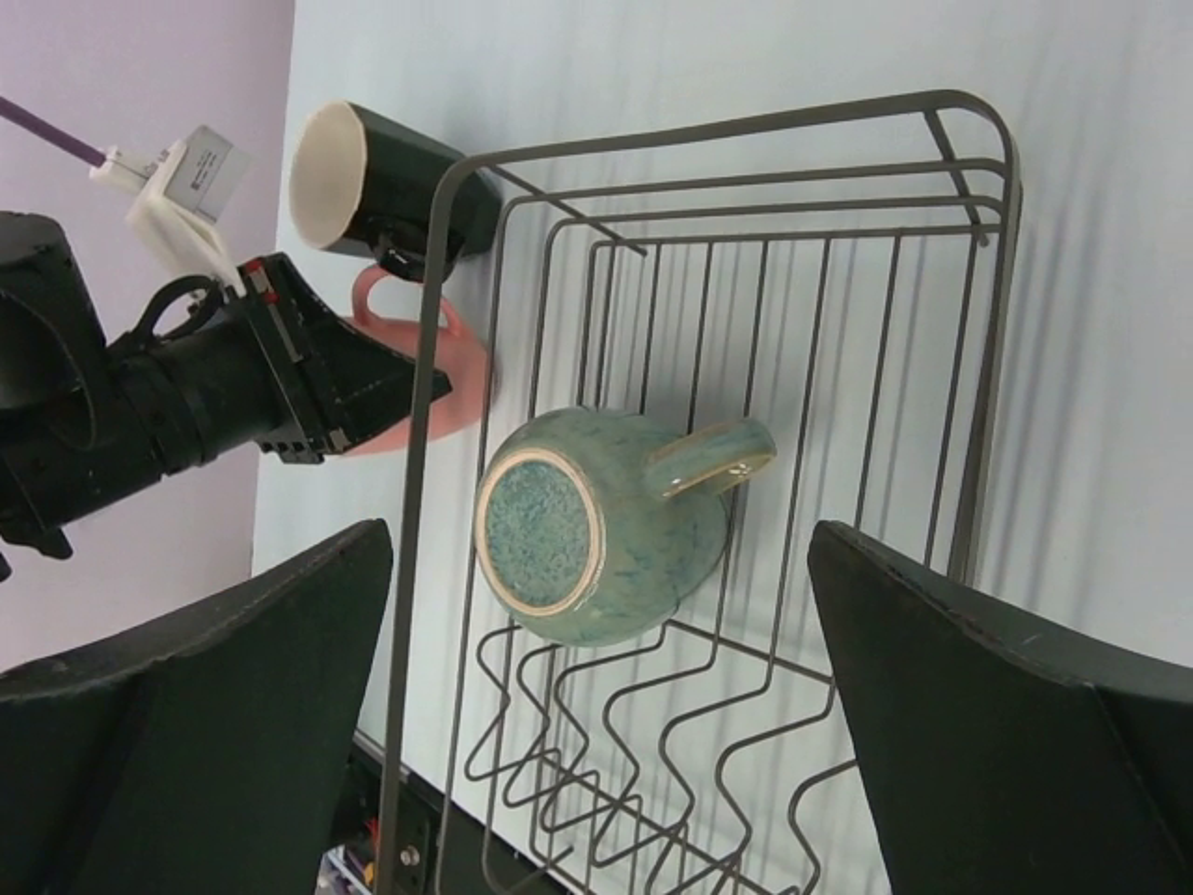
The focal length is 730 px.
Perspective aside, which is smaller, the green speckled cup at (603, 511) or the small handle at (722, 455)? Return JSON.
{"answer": "small handle"}
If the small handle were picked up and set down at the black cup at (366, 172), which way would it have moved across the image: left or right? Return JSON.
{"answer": "left"}
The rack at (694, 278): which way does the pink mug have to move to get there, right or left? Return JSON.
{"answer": "right"}
